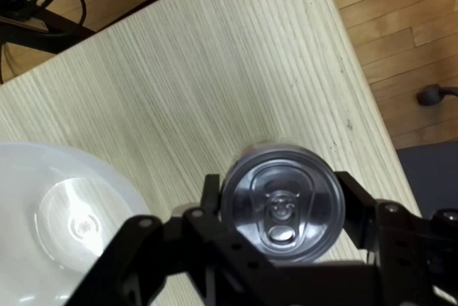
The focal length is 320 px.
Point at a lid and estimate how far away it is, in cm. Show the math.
Position in the image: (282, 202)
Opposite edges: (237, 162), (335, 240)
Size in pixels = sqrt((335 - 237)^2 + (240 - 162)^2) = 125 px
Physical size ≈ 5.7 cm
Depth = focal length * physical size / size in pixels = 320 * 5.7 / 125 = 14.6 cm
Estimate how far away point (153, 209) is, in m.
0.326
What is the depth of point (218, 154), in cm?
31.1
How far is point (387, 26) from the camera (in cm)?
96.1
